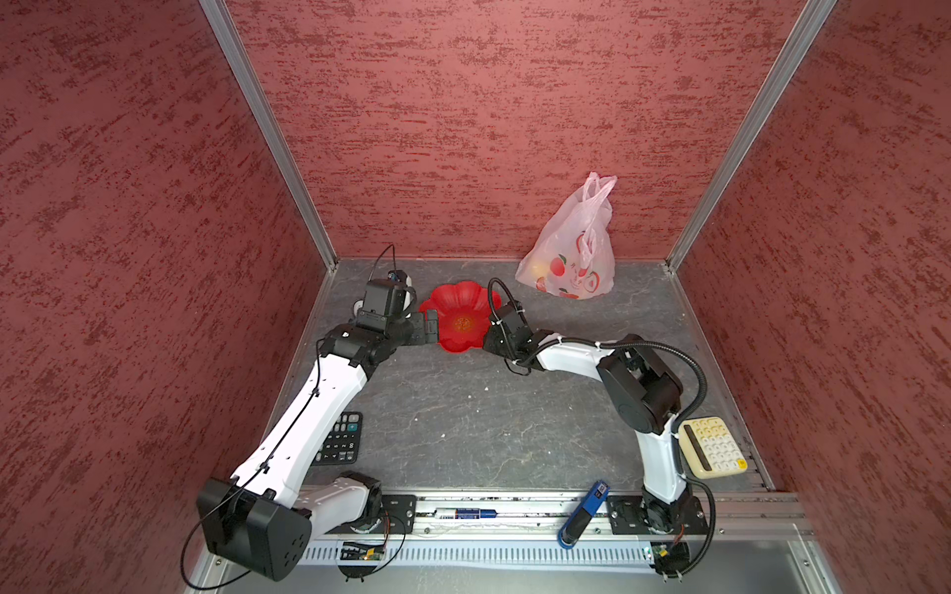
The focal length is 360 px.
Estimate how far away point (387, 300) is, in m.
0.57
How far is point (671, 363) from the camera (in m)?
1.00
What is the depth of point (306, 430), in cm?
43.8
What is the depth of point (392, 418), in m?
0.89
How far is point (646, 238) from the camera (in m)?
1.21
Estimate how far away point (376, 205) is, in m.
1.10
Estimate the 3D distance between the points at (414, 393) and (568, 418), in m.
0.40
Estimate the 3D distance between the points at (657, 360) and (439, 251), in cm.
85.0
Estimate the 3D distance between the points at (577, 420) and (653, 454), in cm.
30.2
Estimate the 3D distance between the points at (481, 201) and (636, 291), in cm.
57.9
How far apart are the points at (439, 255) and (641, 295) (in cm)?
69.2
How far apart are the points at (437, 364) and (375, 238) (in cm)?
50.2
